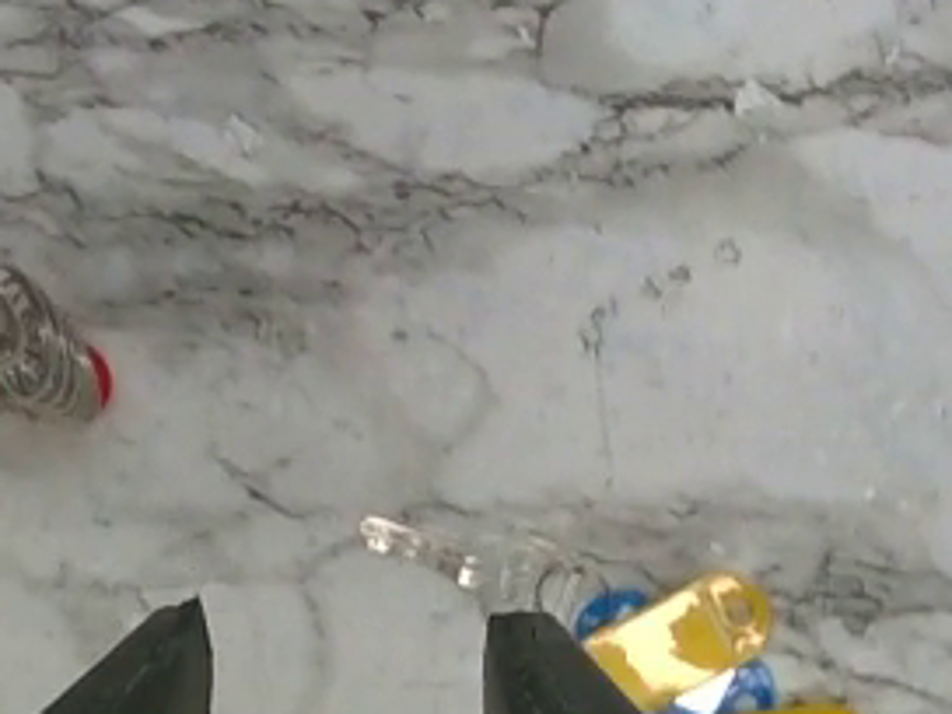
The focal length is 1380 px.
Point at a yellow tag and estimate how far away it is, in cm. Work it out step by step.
Location: (708, 624)
Edge pixels: (665, 600), (705, 677)
Apparent span = √((705 - 665)² + (677 - 600)²) = 87 px
Actual span ≈ 2.0 cm
Depth = focal length × actual span / apparent span = 1380 × 2.0 / 87 = 31.7 cm
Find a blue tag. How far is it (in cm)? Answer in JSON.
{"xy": [617, 600], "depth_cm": 32.2}
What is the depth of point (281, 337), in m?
0.34
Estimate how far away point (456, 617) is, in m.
0.33
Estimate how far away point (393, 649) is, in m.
0.33
